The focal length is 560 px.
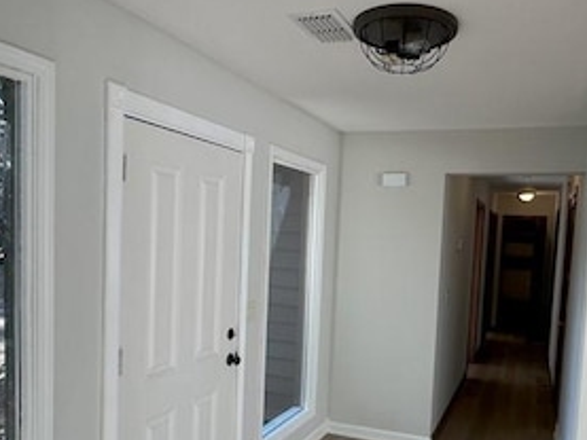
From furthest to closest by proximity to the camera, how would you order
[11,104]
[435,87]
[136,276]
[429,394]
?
[429,394], [435,87], [136,276], [11,104]

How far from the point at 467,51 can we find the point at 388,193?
1.83 meters

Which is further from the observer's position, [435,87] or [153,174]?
[435,87]

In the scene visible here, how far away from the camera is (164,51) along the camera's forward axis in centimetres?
241

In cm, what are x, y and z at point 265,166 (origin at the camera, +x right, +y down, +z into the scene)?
(-14, -29, 324)

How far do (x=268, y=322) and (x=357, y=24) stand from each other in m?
1.98

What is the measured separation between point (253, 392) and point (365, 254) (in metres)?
1.49

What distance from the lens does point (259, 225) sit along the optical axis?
10.5ft

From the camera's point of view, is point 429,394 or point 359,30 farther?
point 429,394

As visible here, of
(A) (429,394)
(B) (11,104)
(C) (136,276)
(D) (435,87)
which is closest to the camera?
(B) (11,104)

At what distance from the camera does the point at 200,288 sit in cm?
271

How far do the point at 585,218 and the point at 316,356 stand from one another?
2056 millimetres

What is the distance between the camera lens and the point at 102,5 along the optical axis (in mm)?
2110

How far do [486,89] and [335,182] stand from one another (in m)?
1.52

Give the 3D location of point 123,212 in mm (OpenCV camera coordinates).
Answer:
(-641, -14, 2216)

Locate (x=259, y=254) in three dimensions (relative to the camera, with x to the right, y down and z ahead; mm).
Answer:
(-181, 219, 3230)

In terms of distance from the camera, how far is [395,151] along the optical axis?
4144 mm

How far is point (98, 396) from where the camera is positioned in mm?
2071

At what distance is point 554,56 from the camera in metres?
2.37

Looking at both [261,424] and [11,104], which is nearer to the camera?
[11,104]

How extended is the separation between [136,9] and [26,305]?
1144 mm

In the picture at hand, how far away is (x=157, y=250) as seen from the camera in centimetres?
243

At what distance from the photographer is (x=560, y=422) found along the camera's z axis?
3.86 meters
